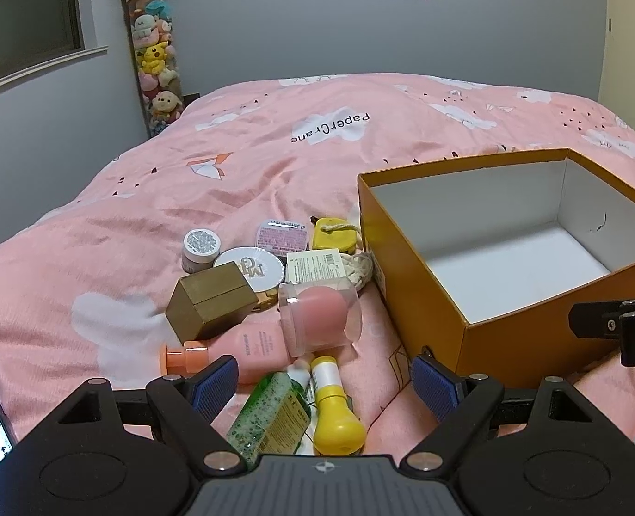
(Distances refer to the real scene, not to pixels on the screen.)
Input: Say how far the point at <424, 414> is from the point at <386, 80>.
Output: ~115.9 centimetres
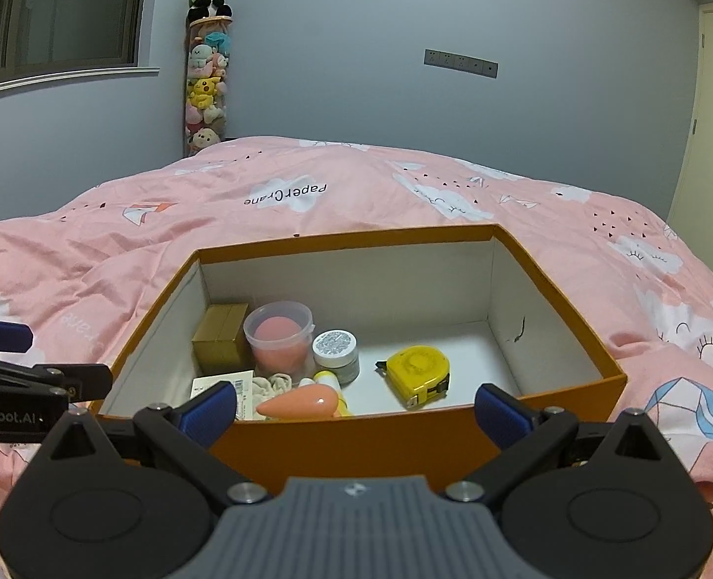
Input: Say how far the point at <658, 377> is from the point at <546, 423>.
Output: ~20.3 centimetres
